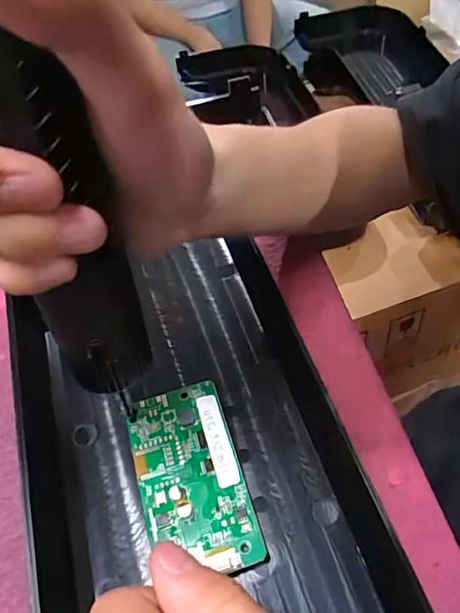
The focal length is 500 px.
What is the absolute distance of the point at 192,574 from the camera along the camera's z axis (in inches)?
5.44

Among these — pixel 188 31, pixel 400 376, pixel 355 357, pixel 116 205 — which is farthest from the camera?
pixel 188 31

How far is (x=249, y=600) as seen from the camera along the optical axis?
13.0 centimetres

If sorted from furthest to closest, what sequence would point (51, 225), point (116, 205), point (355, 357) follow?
1. point (355, 357)
2. point (116, 205)
3. point (51, 225)

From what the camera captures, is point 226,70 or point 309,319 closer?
point 309,319

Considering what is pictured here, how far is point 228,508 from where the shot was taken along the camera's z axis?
219 mm

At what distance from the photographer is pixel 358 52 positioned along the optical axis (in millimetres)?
884

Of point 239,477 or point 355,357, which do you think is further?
point 355,357

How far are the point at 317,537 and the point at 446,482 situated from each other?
0.699 feet

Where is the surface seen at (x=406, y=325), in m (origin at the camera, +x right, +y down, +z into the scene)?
(0.238, 0.029, 0.643)

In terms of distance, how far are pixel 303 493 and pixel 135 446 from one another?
0.283ft

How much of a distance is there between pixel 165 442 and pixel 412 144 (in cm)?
22.7

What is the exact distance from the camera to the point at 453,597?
0.632ft

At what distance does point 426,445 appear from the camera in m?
0.406

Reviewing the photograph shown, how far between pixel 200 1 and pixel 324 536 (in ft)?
4.167

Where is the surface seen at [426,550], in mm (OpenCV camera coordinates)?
(89, 111, 206)

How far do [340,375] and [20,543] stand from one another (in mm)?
179

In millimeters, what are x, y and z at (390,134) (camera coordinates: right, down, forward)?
(102, -106, 317)

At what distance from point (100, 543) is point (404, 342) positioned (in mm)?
544

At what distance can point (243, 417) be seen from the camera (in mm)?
255

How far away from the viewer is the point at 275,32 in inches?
46.03

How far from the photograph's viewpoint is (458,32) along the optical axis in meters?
0.963

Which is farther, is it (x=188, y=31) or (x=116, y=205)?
(x=188, y=31)
